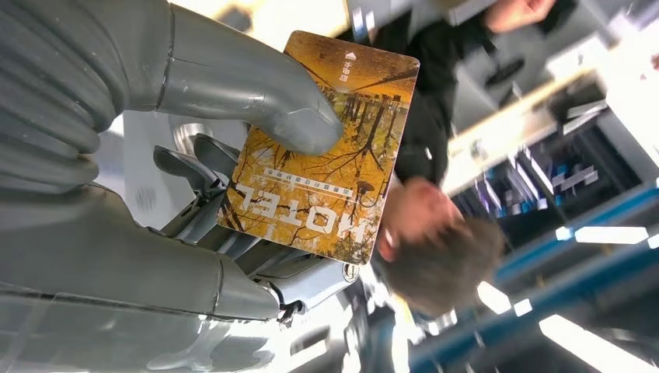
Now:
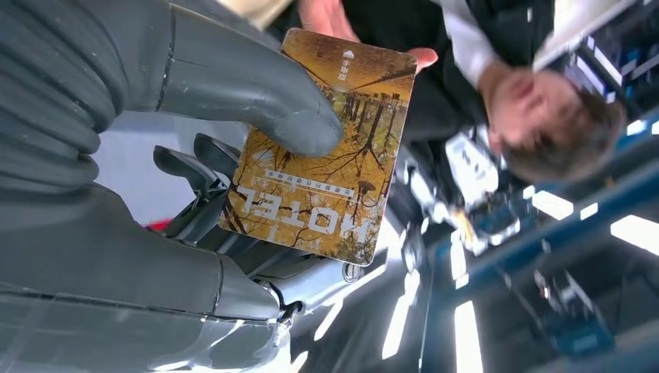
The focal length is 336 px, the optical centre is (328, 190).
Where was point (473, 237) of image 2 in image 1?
[412, 322]
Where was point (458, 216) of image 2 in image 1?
[398, 300]
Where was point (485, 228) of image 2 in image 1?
[422, 315]
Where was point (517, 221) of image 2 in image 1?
[452, 310]
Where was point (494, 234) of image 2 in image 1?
[431, 321]
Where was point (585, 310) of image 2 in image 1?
out of view
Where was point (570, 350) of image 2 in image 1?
out of view
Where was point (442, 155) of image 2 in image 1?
hidden
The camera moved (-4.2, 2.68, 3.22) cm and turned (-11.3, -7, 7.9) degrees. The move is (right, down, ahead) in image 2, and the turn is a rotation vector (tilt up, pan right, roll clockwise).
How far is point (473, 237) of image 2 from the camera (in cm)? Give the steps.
Match in image 1: (412, 322)
Lens distortion: small
Corrected for the turn = (412, 322) rotated by (11.3, 7, -7.9) degrees = (464, 239)
Shift in x = 464 − 473 = -9 px, too small to triangulate
Estimated depth ≈ 205.1 cm
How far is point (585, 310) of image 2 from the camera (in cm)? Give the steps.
Match in image 1: out of view, so can't triangulate
Estimated depth ≈ 174.7 cm
